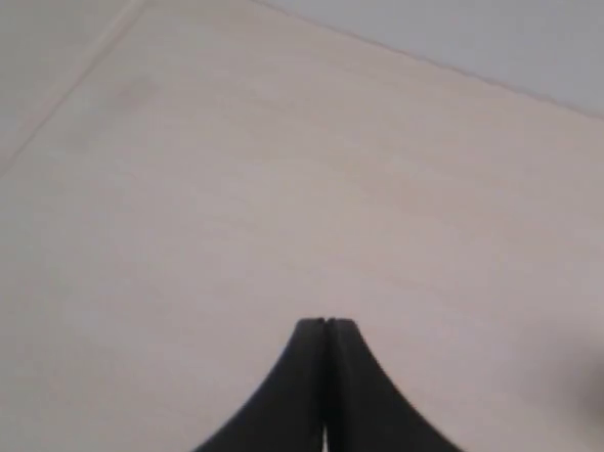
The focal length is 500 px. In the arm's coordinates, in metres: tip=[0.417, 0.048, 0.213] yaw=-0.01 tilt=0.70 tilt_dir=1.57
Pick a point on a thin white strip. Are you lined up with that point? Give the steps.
Thin white strip: at (14, 143)
Where the gripper would land if lowered vertically: (330, 388)
Error right in the image ~ -0.263 m
Error up in the image ~ 0.196 m
Image right, in the arm's axes = (cos(yaw), sin(yaw)) = (cos(-0.01), sin(-0.01)) = (1.000, -0.010)
Image up, in the arm's axes = (-sin(yaw), cos(yaw)) = (0.010, 1.000)
Move = error right * image right + error up * image up = -0.263 * (1.000, -0.010) + 0.196 * (0.010, 1.000) = (-0.261, 0.199) m
Target = tip + move = (0.417, 0.048) + (-0.261, 0.199) = (0.156, 0.247) m
Distance to move = sqrt((-0.261)**2 + 0.199**2) = 0.328 m
Lined up (within 0.02 m)? 0.328 >= 0.02, so no
